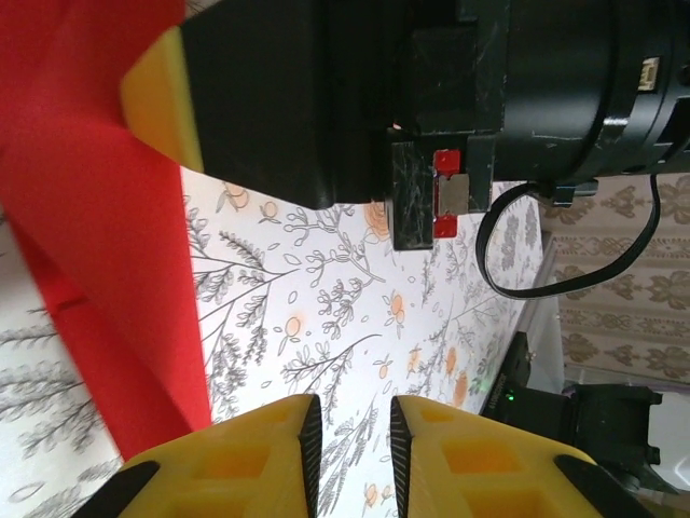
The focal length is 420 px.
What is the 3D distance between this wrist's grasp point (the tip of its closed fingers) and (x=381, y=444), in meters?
0.188

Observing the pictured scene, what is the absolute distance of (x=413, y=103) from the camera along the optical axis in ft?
0.268

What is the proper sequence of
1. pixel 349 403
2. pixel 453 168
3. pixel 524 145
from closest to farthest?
1. pixel 453 168
2. pixel 524 145
3. pixel 349 403

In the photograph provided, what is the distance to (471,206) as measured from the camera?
0.092 m

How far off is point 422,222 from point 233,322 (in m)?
0.104

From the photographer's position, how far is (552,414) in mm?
398

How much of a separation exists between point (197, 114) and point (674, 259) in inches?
25.90

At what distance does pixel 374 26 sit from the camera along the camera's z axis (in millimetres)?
101

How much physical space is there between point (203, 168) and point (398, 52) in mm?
57

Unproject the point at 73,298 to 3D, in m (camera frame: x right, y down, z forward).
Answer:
(-0.079, 0.011, 0.120)

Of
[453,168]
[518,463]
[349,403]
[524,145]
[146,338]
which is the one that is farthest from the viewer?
[349,403]

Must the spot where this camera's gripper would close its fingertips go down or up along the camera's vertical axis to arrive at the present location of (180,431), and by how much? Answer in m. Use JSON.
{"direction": "down", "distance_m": 0.025}

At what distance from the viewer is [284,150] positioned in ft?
0.350

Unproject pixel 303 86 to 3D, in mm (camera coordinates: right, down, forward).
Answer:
(-11, -41, 101)

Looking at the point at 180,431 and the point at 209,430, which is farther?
the point at 180,431

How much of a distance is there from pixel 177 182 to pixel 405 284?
0.172 meters

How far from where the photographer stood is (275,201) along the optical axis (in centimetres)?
18.3

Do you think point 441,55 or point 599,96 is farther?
point 599,96

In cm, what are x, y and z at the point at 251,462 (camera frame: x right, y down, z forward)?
(-1.6, 3.4, 7.0)

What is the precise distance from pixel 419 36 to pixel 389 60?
26 mm

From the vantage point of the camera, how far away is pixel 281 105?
0.103m

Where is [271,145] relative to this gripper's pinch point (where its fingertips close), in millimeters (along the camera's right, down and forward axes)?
(-21, -63, 13)

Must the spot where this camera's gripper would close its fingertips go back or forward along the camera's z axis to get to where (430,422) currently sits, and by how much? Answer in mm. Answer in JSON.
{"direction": "back", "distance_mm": 18}

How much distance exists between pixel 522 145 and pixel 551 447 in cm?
7.4

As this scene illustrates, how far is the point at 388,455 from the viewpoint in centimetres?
27.0

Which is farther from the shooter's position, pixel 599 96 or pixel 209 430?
pixel 599 96

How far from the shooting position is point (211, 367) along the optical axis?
0.160m
